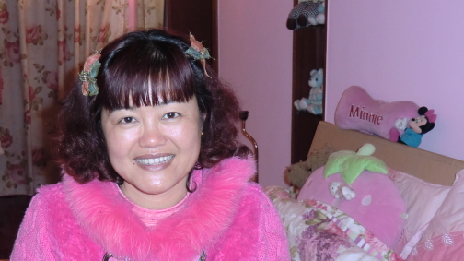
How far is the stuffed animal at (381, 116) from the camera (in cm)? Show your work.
Edge pixels: (342, 92), (417, 114)
Physical size: about 26.4 cm
Apparent size = sqrt((417 - 342)^2 + (114 - 92)^2) = 78 px
Focal length: about 680 px
Depth = focal length * physical size / apparent size = 680 * 26.4 / 78 = 230.2 cm
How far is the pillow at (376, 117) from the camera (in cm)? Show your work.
Edge pixels: (342, 93), (417, 115)
Physical size: about 26.4 cm
Apparent size = sqrt((417 - 342)^2 + (115 - 93)^2) = 78 px
Depth = focal length * physical size / apparent size = 680 * 26.4 / 78 = 230.2 cm
